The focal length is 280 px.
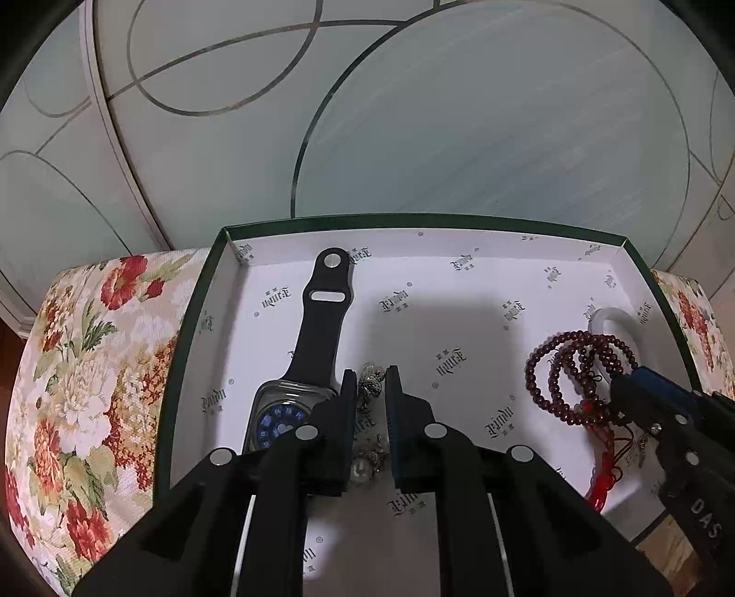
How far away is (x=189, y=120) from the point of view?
14.1 cm

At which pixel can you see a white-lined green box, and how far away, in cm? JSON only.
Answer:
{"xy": [193, 322], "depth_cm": 12.1}

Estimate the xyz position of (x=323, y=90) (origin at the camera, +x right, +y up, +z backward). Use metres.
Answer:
(-0.031, 0.141, -0.141)

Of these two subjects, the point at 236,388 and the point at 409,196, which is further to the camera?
the point at 409,196

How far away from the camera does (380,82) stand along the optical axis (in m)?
0.137

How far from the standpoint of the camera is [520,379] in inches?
5.40

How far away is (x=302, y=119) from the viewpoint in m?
0.157

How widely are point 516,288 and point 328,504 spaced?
17.1cm

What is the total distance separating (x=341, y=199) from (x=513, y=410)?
194 millimetres

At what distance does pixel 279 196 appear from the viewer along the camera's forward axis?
0.685 ft

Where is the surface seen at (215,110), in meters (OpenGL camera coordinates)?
(-0.110, 0.140, -0.140)

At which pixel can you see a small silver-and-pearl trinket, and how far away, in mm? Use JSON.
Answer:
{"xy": [370, 388], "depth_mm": 135}

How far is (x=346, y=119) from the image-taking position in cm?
15.9

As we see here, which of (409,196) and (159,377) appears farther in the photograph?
(409,196)

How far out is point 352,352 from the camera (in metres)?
0.147

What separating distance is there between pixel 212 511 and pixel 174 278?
0.190 m

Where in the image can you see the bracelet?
[579,381]

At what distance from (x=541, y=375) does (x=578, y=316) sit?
65mm

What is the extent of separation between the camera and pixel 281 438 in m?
0.073

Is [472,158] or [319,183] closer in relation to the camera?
[472,158]

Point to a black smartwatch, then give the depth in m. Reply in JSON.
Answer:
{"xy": [317, 340], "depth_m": 0.149}
